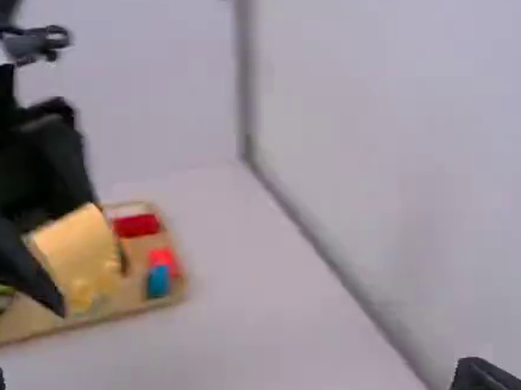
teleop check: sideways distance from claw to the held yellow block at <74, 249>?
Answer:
Just about 2.8 in left.
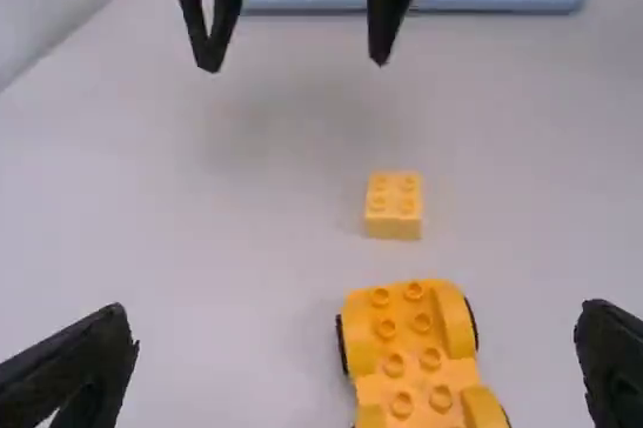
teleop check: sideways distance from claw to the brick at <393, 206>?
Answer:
Just about 0.9 in right.
